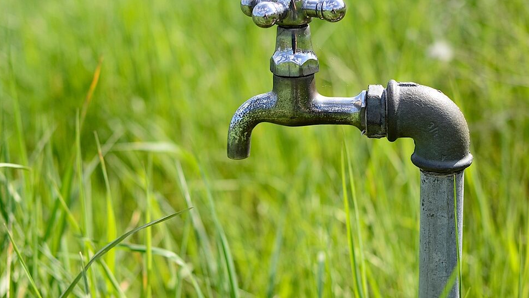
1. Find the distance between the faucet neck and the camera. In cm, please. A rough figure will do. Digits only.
51
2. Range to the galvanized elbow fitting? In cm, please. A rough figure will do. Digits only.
49
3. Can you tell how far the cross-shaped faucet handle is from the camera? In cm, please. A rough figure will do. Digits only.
49
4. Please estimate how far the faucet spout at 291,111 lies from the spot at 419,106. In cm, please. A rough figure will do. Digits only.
7
